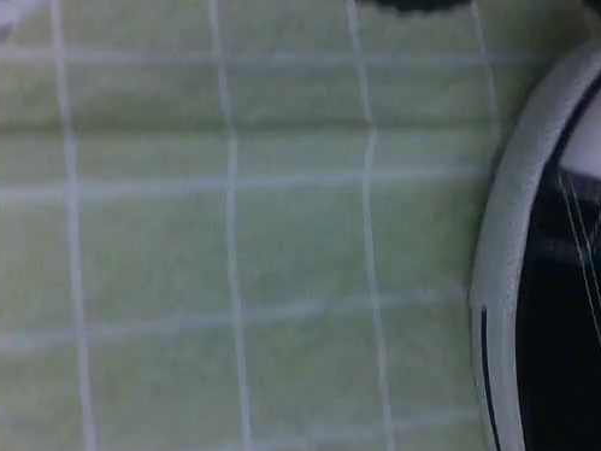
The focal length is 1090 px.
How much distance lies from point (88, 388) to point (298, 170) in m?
0.10

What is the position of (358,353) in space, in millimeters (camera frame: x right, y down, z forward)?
(20, 44, 366)

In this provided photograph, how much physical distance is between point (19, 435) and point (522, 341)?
156mm

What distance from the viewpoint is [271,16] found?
1.236ft

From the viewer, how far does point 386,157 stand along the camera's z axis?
1.251ft

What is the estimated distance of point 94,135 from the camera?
0.35 m

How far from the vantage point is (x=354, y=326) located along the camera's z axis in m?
0.37

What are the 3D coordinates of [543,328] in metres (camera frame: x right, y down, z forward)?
(0.076, 0.032, 0.337)

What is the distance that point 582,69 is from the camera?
0.37 meters

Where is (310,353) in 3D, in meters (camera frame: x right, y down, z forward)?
(0.003, 0.043, 0.359)

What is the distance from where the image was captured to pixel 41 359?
332 mm

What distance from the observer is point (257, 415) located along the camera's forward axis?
35.0 cm

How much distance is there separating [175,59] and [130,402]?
11.2cm

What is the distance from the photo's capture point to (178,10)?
0.36m

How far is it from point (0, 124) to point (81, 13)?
0.04 metres

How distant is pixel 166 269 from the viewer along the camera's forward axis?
0.35 m

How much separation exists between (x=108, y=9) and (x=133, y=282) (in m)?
0.09

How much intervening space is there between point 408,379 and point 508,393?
0.138ft
